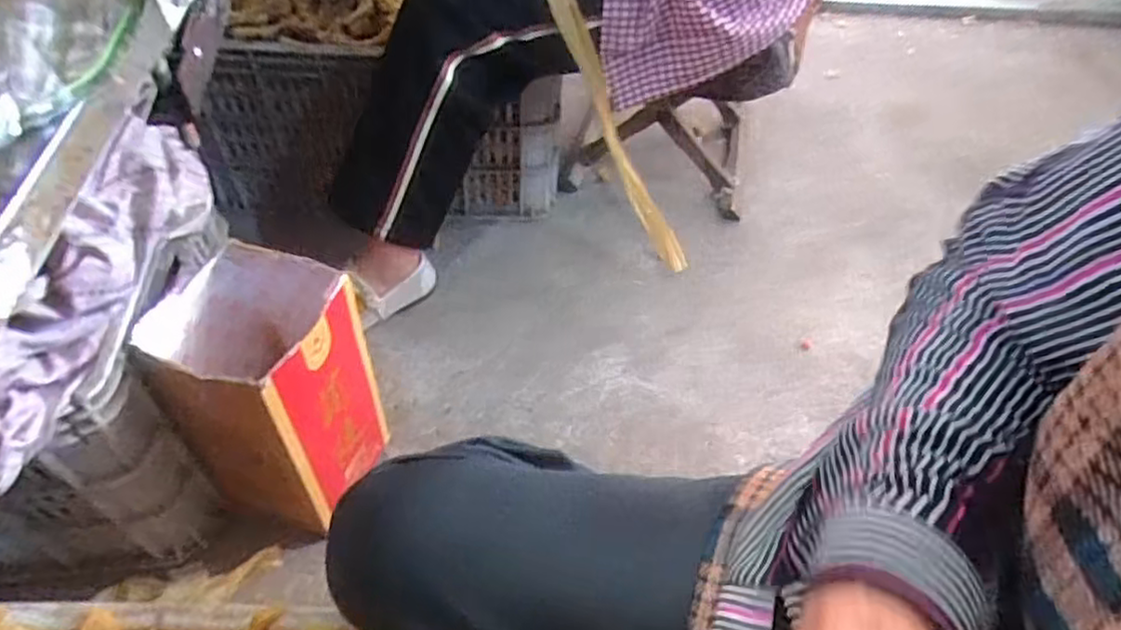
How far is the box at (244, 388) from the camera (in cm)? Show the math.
Endpoints: (141, 320), (328, 530)
True span: about 27.4 cm
Span in pixels = sqrt((328 - 141)^2 + (530 - 320)^2) = 281 px
Focal length: about 700 px
Depth = focal length * true span / span in pixels = 700 * 27.4 / 281 = 68.3 cm
